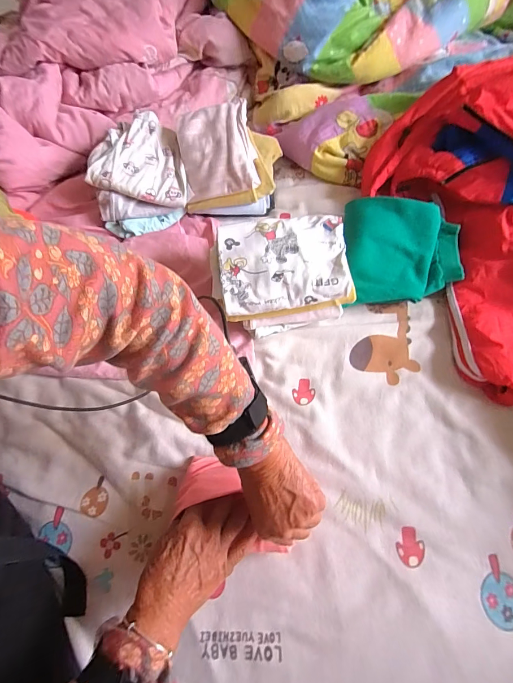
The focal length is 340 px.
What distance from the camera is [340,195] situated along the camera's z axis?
0.707 meters

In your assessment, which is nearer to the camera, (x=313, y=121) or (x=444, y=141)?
(x=444, y=141)

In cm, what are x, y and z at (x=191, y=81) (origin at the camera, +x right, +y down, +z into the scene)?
(-15.1, -60.4, 79.6)

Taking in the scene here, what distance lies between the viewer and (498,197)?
23.41 inches

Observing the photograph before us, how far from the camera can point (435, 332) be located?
565 millimetres

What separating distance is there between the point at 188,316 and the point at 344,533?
1.188 ft

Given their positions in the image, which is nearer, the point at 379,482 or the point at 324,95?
the point at 379,482

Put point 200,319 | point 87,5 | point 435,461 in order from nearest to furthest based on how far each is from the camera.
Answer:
point 200,319 < point 435,461 < point 87,5

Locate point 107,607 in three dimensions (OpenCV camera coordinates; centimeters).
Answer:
(-18.3, 32.8, 42.3)

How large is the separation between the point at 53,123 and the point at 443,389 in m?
0.824

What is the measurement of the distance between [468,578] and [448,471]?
0.122 metres

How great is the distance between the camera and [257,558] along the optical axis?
0.440 meters

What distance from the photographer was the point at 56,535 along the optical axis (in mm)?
449

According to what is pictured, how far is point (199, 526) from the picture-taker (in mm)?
384

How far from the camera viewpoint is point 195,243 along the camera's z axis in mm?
622

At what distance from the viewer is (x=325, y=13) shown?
0.685 metres

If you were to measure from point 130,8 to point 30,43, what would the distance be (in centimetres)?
20.4

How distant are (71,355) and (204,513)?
0.271m

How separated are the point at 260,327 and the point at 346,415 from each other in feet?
0.620

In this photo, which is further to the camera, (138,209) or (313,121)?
(313,121)

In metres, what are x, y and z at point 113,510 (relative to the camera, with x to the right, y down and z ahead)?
(-0.192, 0.227, 0.460)

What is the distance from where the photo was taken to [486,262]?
56.1cm

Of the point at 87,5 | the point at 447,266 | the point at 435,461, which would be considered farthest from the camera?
the point at 87,5
